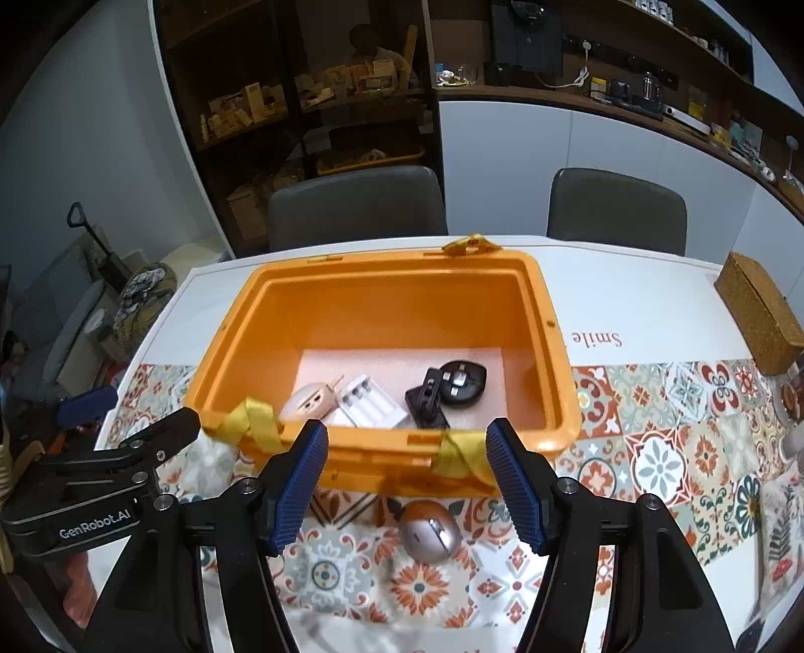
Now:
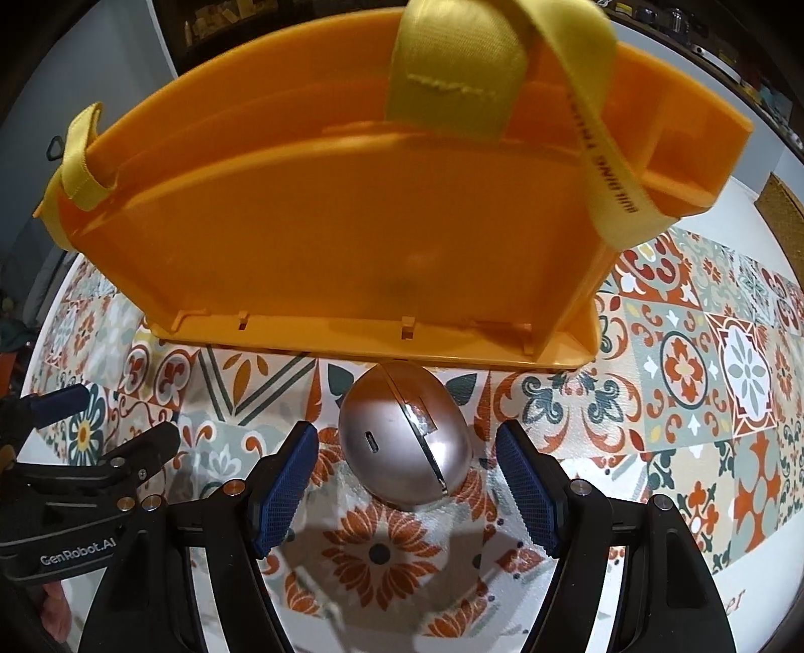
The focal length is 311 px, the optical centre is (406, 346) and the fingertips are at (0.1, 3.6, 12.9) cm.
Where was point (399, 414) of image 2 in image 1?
[427, 525]
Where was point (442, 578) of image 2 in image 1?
[450, 597]
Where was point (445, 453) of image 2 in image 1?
[449, 540]
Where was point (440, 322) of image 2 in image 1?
[446, 477]
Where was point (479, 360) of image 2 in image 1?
[465, 495]
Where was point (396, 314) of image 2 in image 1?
[423, 475]
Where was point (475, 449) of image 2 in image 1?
[463, 536]
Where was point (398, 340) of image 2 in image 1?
[424, 488]
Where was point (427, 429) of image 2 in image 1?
[440, 530]
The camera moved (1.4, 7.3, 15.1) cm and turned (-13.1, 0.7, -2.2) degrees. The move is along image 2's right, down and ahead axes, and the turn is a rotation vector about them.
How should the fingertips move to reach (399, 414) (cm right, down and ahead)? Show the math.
In image 1: (427, 525)
Lens distortion: too large to triangulate
Depth by eye ≈ 11.8 cm
Right of the camera = (x − centre x) × depth ÷ focal length = (399 − 406) × 11.8 ÷ 311 = -0.3 cm
Down from the camera = (y − centre y) × depth ÷ focal length = (414 − 346) × 11.8 ÷ 311 = 2.6 cm
Offset = (right, down, depth) − fingertips = (-0.3, 2.6, 11.8) − (0.1, 3.6, 12.9) = (-0.4, -1.0, -1.1) cm
Between the fingers? maybe
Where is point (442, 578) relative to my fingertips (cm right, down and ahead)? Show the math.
In image 1: (450, 597)
Lens distortion: too large to triangulate
Depth by eye ≈ 11.1 cm
Right of the camera ≈ 1.6 cm
Down from the camera ≈ 10.5 cm
Offset = (right, down, depth) − fingertips = (1.6, 10.5, 11.1) − (0.1, 3.6, 12.9) = (1.5, 6.9, -1.8) cm
Between the fingers? no
